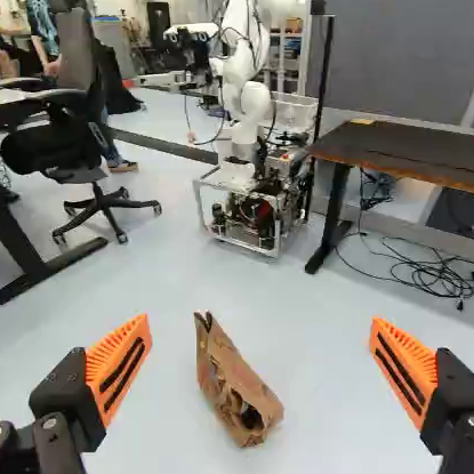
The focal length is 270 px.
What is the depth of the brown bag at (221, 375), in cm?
78.7
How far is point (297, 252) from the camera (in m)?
1.595
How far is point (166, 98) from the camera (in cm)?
473.5
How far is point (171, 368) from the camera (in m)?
1.054
